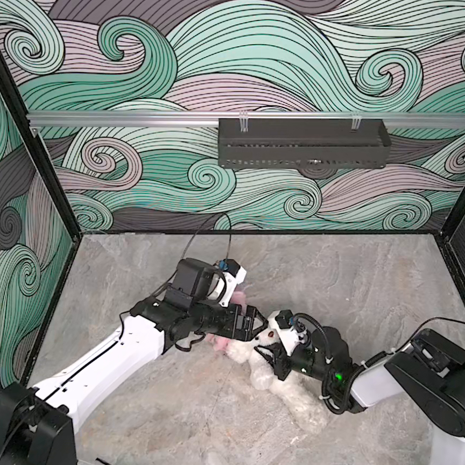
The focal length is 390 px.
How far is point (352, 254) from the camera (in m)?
1.181
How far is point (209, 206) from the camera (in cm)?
120.3
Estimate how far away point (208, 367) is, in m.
0.947
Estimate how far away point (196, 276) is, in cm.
64.1
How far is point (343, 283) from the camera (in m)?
1.110
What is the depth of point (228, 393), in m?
0.905
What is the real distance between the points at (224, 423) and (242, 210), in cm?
62.3
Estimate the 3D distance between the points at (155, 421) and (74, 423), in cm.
45.0
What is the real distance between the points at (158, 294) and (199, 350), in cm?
36.0
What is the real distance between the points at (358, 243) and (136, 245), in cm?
68.9
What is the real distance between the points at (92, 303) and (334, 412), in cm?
69.5
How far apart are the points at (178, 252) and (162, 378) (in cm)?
39.7
